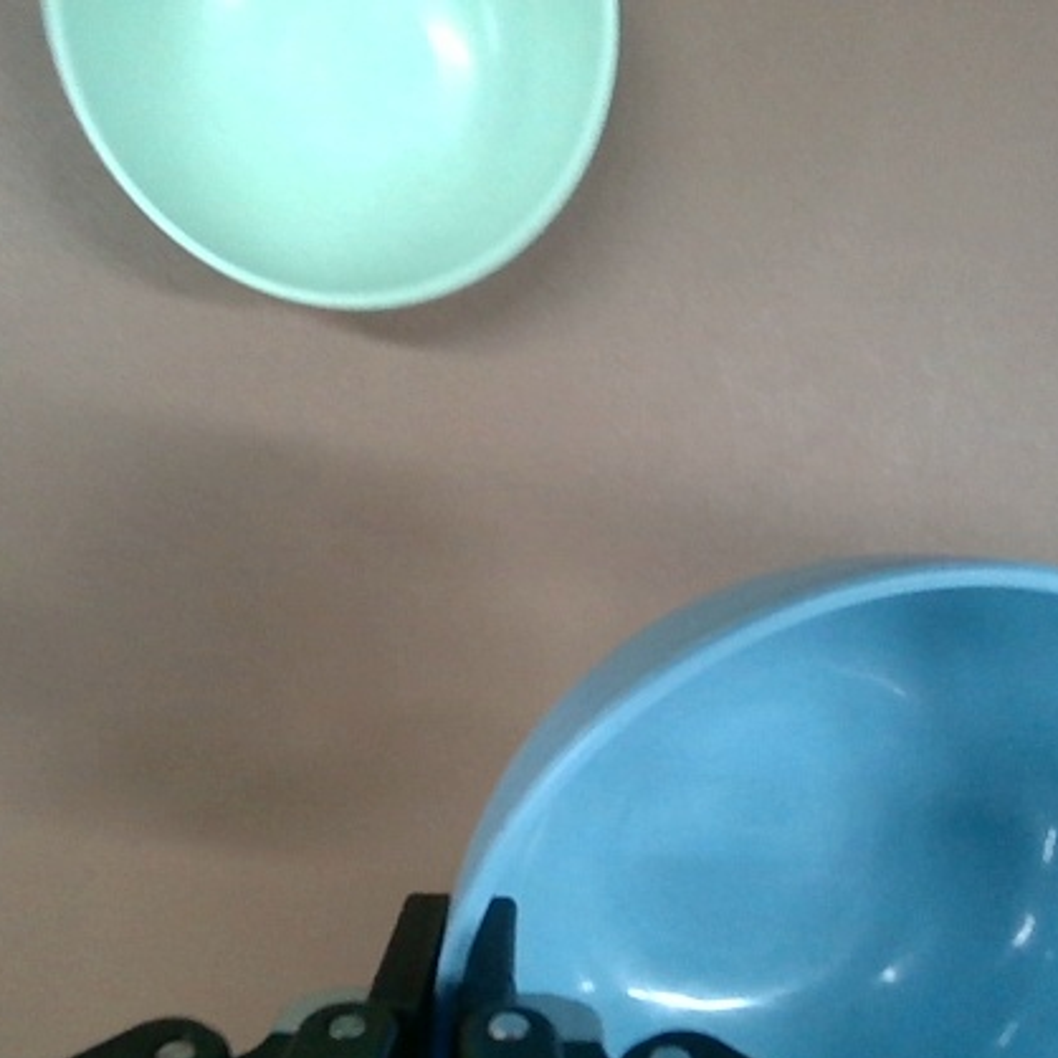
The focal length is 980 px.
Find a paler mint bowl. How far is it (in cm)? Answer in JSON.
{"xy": [332, 125], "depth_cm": 27.9}
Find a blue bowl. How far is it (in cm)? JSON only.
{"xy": [914, 859], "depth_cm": 18.4}
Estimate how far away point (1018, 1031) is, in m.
0.172
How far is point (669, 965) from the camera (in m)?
0.190
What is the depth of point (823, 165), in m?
0.316
